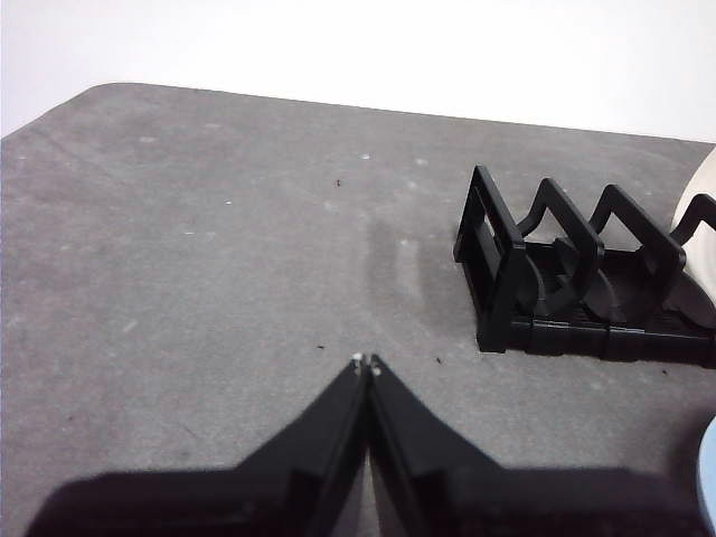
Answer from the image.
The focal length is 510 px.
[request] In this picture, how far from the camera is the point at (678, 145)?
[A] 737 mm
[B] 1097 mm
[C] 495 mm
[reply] [A]
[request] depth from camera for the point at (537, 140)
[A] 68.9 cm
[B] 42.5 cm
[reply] [A]
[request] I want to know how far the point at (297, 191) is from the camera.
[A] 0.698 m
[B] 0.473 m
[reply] [B]
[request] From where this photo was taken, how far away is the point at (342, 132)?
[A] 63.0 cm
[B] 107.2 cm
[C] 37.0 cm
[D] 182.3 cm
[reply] [A]
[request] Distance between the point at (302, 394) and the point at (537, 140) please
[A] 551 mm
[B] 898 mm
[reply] [A]
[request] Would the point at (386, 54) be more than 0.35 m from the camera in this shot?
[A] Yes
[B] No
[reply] [A]
